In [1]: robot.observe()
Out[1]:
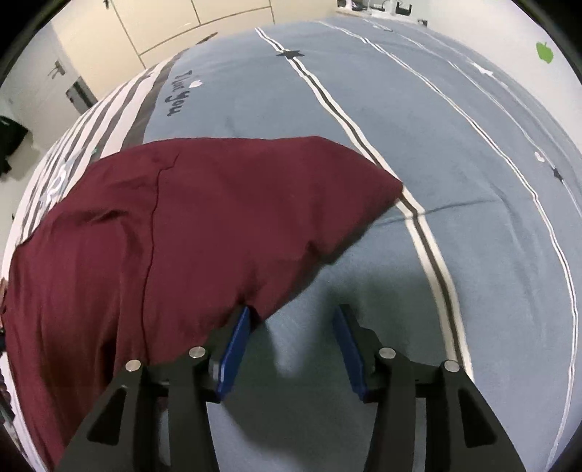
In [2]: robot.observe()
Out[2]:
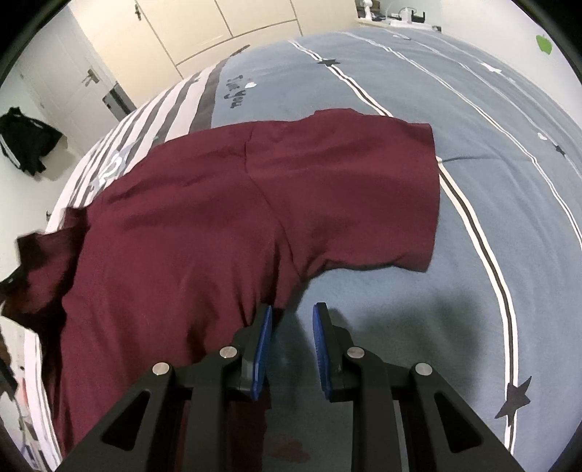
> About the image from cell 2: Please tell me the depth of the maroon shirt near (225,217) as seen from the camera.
About 18.3 centimetres from the camera.
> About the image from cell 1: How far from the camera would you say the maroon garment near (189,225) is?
That's 14.4 centimetres.
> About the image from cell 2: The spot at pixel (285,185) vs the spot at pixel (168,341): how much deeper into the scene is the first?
About 3.6 centimetres further away.
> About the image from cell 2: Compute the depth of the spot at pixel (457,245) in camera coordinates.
I'd say 14.8 centimetres.
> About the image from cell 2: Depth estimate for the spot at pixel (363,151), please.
Its depth is about 17.8 centimetres.
